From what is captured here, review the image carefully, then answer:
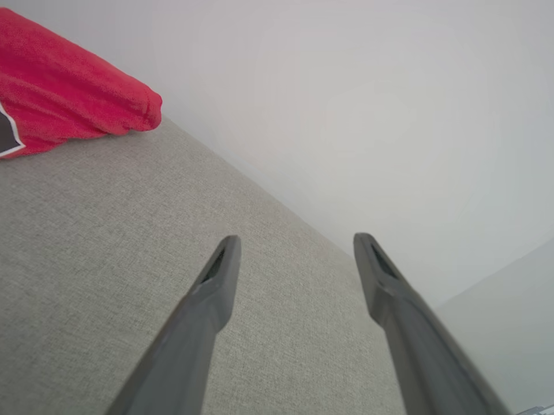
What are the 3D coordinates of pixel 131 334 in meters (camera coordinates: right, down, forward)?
(-0.094, 0.083, 0.191)

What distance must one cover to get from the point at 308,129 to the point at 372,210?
9.58 inches

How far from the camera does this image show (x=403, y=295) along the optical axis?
0.071 metres

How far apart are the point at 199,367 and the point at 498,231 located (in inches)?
31.77

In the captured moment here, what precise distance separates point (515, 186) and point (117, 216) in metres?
0.742

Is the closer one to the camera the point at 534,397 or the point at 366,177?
the point at 366,177

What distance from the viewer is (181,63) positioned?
19.90 inches

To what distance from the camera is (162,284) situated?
22.5cm

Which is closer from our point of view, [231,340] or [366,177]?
[231,340]

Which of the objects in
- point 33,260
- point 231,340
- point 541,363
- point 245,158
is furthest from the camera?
point 541,363

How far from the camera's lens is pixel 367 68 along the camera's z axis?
0.479m

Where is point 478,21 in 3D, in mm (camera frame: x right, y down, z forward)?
(333, -310, 425)

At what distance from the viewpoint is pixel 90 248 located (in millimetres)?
211

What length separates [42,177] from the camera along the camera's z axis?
0.225 meters

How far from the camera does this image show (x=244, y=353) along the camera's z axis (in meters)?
0.228

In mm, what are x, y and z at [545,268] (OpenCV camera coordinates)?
(736, 171, 708)

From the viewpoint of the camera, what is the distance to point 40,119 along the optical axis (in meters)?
0.227

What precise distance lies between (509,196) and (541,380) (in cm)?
99.2

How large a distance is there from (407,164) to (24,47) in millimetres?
586

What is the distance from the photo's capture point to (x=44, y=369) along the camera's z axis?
0.511 feet

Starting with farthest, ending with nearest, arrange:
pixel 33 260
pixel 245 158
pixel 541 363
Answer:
pixel 541 363 > pixel 245 158 > pixel 33 260

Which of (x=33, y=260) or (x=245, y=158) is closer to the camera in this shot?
(x=33, y=260)

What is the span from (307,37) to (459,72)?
27.8 cm
